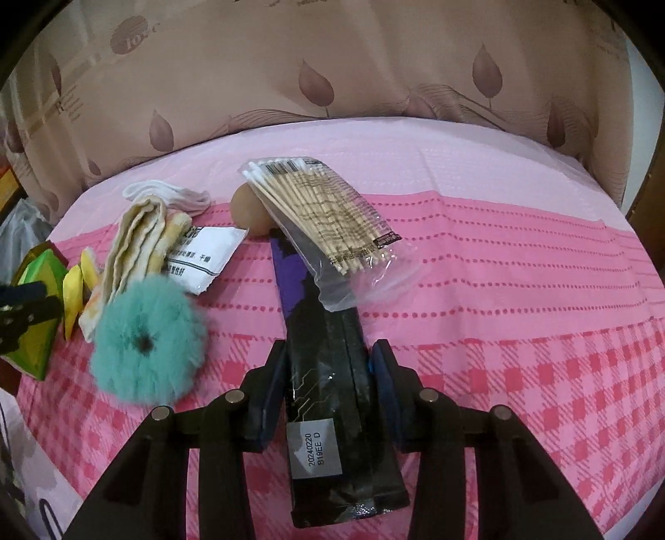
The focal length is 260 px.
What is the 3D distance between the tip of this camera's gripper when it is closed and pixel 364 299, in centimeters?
3.5

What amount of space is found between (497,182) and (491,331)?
17.5cm

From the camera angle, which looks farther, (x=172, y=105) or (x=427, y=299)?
(x=172, y=105)

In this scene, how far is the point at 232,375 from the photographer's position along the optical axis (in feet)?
0.411

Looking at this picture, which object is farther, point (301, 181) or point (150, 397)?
point (301, 181)

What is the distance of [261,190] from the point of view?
148 mm

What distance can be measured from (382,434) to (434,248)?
12.3cm

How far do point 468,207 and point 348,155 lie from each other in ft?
0.457

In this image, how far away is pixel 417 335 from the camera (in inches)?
5.05

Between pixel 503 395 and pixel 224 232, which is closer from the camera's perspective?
pixel 503 395

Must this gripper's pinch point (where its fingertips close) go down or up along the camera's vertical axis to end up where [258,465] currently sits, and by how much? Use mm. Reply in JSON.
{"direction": "down", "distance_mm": 50}

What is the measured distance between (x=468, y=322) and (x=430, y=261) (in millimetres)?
48

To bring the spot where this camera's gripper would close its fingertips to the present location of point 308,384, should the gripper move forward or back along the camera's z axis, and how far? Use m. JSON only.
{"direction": "back", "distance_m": 0.030}

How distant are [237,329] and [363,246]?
8.7 centimetres

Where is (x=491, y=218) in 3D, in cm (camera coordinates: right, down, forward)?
(13.1, -5.2, 17.7)

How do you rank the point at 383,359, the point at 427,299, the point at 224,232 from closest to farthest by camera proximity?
the point at 383,359
the point at 427,299
the point at 224,232

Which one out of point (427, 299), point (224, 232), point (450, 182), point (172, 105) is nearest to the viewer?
point (427, 299)

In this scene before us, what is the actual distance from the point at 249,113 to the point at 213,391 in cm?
38.8

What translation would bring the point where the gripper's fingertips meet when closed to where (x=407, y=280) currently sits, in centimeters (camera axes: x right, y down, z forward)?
(4.4, -3.7, 2.1)

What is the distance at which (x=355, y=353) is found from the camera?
10.9cm

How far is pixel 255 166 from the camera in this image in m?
0.154

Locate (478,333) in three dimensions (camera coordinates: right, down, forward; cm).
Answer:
(8.0, 2.9, 12.2)

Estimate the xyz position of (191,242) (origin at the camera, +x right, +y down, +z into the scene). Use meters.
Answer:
(-0.101, -0.028, 0.165)

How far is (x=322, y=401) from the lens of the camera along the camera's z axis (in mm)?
93

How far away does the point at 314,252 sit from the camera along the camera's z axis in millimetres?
136

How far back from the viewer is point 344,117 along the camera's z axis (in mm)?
331

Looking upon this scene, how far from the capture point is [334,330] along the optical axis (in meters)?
0.116
